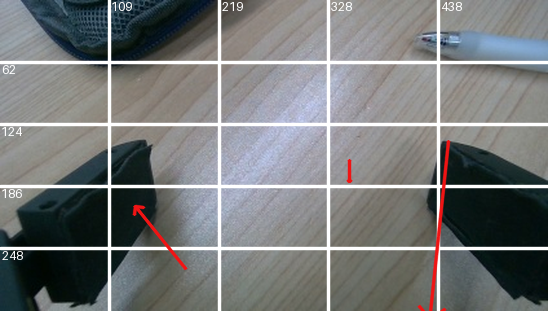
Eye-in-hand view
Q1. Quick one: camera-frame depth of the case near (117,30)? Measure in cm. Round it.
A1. 11 cm

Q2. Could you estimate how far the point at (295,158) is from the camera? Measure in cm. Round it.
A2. 10 cm

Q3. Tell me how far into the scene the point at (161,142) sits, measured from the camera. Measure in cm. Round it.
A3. 10 cm

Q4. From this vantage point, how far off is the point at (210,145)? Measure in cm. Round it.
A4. 10 cm

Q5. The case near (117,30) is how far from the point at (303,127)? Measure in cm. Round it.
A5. 8 cm

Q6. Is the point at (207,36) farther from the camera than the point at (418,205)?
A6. Yes

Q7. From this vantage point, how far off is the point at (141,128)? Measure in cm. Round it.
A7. 11 cm

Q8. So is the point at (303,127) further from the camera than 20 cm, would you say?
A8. No

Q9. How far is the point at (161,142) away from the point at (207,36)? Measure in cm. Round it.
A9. 5 cm

